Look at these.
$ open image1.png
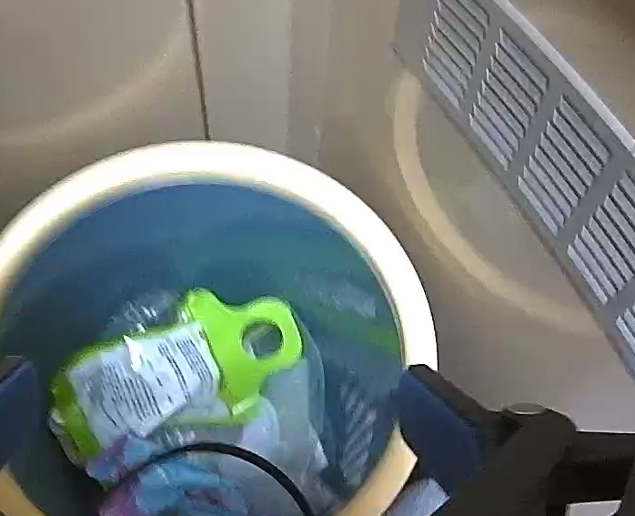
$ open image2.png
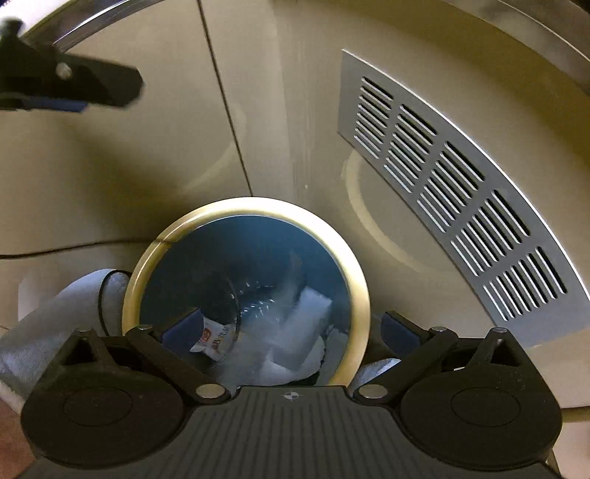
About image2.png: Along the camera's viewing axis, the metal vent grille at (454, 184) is 14 cm out.
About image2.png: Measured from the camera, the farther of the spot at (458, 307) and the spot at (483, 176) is the spot at (458, 307).
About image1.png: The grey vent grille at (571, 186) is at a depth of 26 cm.
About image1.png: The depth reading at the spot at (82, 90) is 38 cm.
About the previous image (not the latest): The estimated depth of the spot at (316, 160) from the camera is 52 cm.
